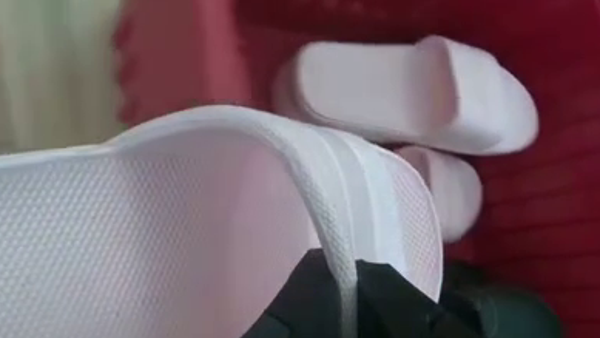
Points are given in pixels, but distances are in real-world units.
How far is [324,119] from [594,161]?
0.887ft

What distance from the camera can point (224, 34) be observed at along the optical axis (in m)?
0.222

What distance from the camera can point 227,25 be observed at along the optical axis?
22.4cm

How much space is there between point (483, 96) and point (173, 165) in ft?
1.260

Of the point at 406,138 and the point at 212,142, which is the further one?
the point at 406,138

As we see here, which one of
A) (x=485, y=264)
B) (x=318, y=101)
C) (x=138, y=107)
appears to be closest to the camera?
(x=138, y=107)

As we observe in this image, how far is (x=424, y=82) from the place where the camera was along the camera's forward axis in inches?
18.17

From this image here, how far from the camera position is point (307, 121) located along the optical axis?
44.4cm

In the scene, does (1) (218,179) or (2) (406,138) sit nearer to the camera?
(1) (218,179)

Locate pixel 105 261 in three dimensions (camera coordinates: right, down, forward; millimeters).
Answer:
(-50, 24, 127)

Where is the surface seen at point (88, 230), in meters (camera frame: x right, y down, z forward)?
(-0.055, 0.016, 0.127)

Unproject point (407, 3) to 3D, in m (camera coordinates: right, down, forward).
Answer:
(0.104, -0.160, 0.489)

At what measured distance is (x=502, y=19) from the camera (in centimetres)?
53.4

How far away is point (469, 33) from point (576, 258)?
10.30 inches

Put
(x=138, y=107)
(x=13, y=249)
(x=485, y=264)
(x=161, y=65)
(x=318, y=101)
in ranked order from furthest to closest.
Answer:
(x=485, y=264)
(x=318, y=101)
(x=138, y=107)
(x=161, y=65)
(x=13, y=249)

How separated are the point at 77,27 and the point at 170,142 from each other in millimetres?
310

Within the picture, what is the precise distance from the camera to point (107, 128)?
1.259ft

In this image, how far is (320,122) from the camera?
1.433ft

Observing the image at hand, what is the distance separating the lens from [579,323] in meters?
0.493

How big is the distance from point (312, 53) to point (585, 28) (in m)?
0.273

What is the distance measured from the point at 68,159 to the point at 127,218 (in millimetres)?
21

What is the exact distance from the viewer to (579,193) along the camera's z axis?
0.496 m

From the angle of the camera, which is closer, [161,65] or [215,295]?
[215,295]
